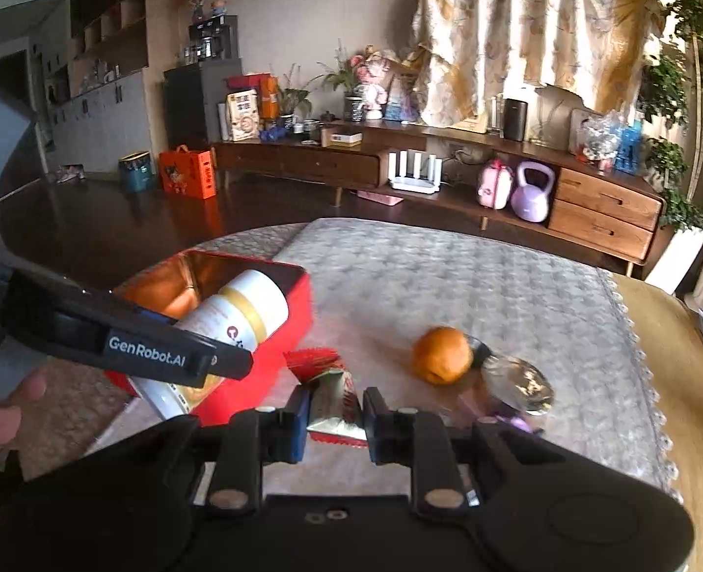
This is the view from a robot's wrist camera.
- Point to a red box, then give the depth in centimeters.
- (272, 365), 33 cm
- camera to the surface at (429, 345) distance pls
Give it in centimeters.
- Approx. 32 cm
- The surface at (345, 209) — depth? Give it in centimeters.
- Approx. 201 cm
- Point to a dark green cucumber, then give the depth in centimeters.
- I can't spot any dark green cucumber.
